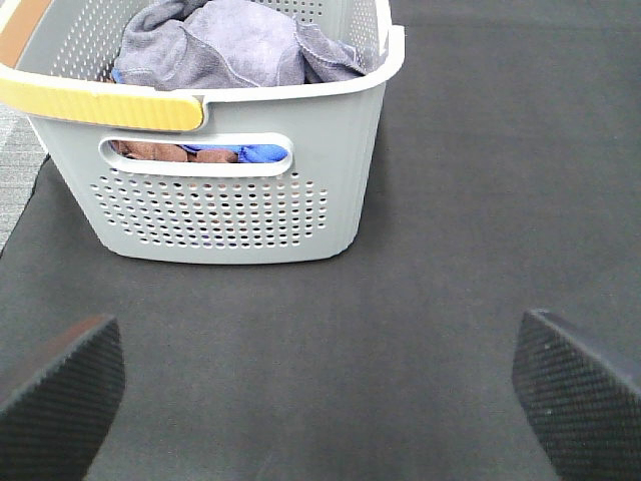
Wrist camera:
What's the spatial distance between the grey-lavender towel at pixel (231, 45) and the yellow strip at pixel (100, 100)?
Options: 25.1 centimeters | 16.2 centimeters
25.1 centimeters

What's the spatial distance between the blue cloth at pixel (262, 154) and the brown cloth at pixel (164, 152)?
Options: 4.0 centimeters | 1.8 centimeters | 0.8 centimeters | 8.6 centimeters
8.6 centimeters

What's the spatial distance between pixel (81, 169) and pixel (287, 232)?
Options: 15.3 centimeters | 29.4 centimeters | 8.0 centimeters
15.3 centimeters

